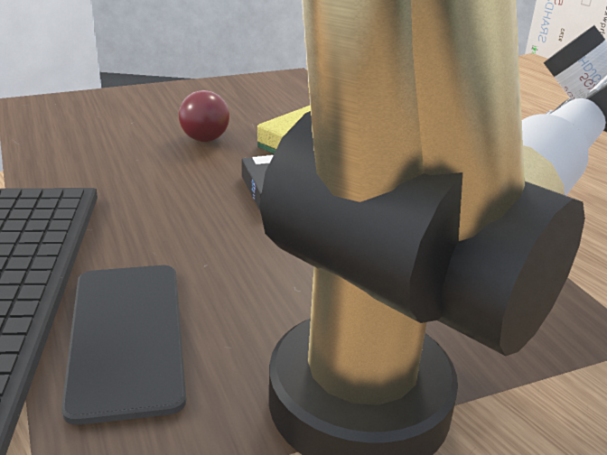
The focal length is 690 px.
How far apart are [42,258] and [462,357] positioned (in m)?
0.328

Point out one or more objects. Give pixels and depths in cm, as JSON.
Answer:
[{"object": "phone", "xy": [125, 347], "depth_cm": 46.5}, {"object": "ball", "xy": [203, 116], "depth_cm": 73.9}]

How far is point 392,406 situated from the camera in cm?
39.4

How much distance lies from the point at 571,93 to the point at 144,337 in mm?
394

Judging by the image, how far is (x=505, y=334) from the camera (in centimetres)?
34.0

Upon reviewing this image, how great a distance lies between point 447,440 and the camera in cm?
42.1

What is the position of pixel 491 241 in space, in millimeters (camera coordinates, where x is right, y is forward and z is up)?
(89, 329, -7)

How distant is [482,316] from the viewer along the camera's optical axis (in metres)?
0.335

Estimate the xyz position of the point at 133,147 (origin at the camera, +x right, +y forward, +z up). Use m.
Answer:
(-0.189, 0.756, 0.089)

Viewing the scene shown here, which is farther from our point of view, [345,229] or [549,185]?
[549,185]

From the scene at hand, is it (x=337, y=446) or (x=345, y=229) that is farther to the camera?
(x=337, y=446)

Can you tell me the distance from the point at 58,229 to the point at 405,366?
33.1 cm

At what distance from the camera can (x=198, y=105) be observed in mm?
740

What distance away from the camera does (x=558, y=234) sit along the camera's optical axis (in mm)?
344

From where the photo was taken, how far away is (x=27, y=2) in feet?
5.209

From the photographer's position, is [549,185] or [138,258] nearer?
[549,185]

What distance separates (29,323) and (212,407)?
0.473 ft

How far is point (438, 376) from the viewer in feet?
1.369
